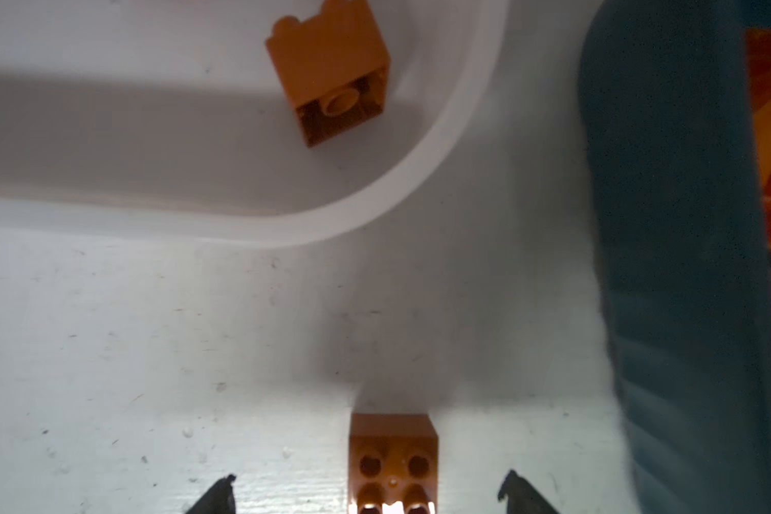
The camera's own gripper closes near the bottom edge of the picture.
Prompt: How far apart are the jaw tips and the orange lego near <331, 59>? Round it.
Response: 0.11m

